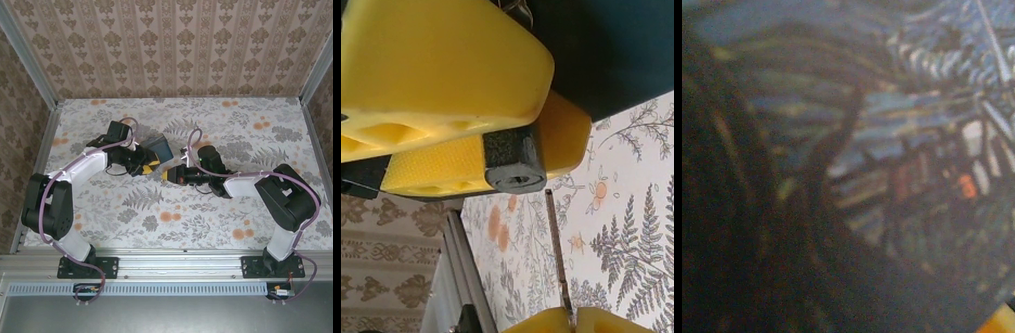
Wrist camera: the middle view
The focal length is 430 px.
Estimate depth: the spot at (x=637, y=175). 24.7cm.
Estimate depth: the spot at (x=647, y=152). 24.2cm.
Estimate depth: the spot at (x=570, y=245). 31.0cm.
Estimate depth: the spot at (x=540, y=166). 9.6cm.
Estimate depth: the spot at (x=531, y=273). 36.8cm.
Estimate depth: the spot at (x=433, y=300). 71.0cm.
